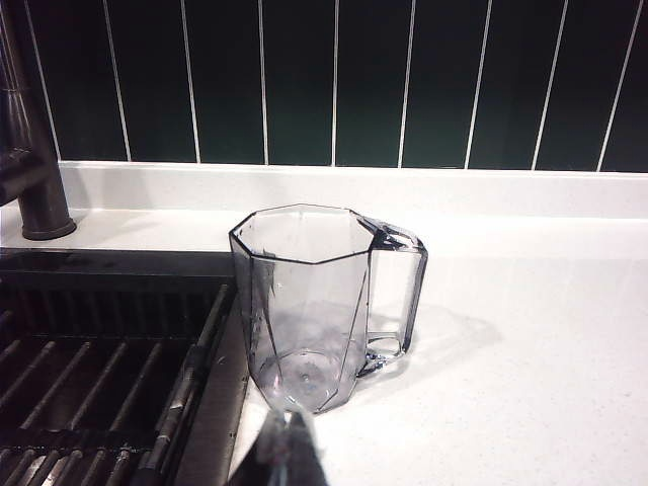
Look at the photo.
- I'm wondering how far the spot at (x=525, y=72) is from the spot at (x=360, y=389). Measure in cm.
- 38.6 cm
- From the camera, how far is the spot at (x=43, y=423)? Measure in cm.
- 33.7 cm
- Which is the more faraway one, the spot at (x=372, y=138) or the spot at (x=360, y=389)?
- the spot at (x=372, y=138)
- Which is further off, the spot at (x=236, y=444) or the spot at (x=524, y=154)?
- the spot at (x=524, y=154)
